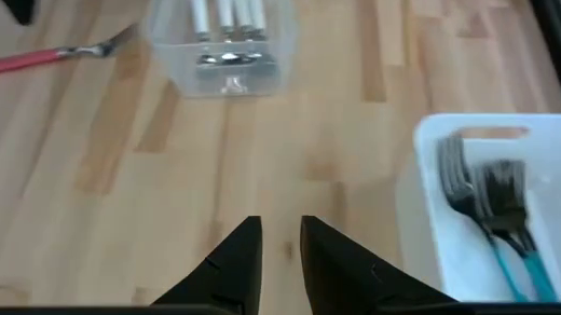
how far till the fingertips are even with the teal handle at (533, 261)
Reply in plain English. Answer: About 0.140 m along the axis.
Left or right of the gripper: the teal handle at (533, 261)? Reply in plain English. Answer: I'm going with right.
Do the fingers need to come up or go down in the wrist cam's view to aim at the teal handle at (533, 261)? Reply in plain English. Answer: Shift down.
